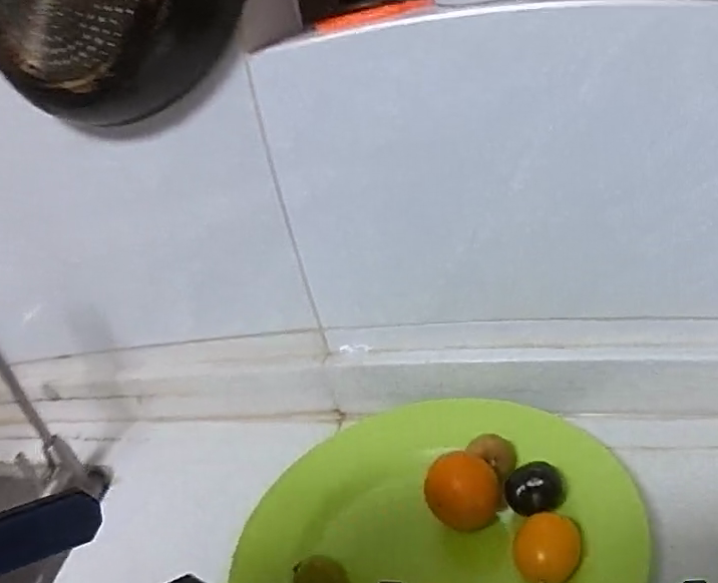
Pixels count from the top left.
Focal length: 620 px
What is the distance between the camera and point [540, 422] (m)?

0.334 meters

Estimate how far from the lens point [530, 312] is. Measure in m.

0.353 meters

Camera-to-point [627, 531] range (m)?

0.253 meters

